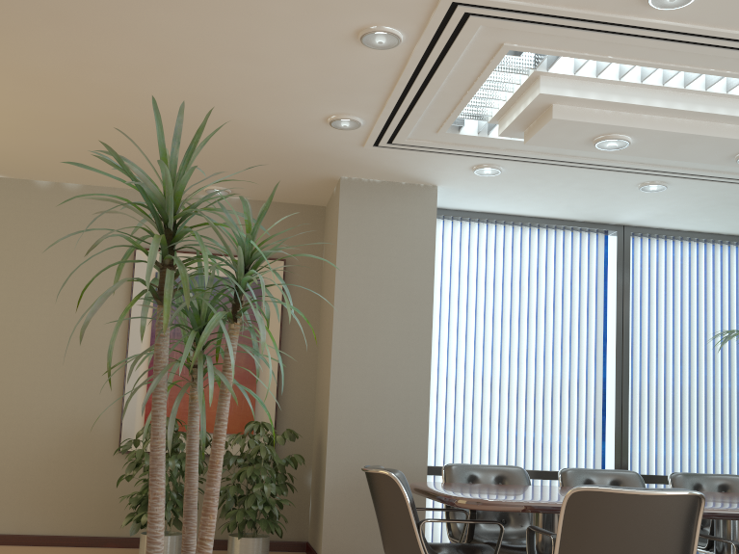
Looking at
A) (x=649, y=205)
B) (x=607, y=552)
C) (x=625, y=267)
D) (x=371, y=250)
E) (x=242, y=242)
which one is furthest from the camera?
(x=625, y=267)

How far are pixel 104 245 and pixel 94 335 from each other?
0.78m

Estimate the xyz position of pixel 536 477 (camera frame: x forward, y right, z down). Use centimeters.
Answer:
(734, 146, 175)

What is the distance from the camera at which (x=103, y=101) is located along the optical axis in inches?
215

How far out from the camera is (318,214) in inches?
302

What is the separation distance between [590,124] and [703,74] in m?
0.68

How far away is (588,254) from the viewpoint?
7922 millimetres

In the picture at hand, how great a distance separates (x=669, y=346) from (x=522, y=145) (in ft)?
9.93

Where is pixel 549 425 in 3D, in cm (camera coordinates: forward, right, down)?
(754, 161, 133)

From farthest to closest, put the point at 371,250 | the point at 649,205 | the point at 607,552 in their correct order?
1. the point at 649,205
2. the point at 371,250
3. the point at 607,552

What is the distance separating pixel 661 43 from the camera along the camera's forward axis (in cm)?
432

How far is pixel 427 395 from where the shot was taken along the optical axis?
6608 mm

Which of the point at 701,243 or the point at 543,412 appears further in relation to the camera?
the point at 701,243

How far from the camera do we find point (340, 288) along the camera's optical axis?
21.8 ft

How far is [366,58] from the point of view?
4663 millimetres

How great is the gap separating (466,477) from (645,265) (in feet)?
10.7

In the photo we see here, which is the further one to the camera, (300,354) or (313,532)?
(300,354)

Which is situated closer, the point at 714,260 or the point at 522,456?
the point at 522,456

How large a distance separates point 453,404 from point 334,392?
1393 mm

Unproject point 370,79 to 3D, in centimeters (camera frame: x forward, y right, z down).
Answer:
(493, 1, -112)

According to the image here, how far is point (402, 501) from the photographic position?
14.2 feet

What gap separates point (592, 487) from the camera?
3.66 meters

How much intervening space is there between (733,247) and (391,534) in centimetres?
529
